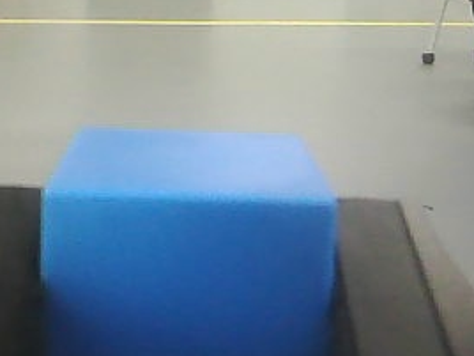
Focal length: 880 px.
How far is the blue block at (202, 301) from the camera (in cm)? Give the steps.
Actual size ≈ 3.0 cm
Opposite edges: (45, 296), (329, 306)
Size in the image = sqrt((329 - 45)^2 + (306 - 296)^2) = 284 px
Depth = focal length * actual size / size in the image = 880 * 3.0 / 284 = 9.3 cm
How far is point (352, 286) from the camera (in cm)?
9.1
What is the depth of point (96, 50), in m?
3.893
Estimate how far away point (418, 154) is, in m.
2.794
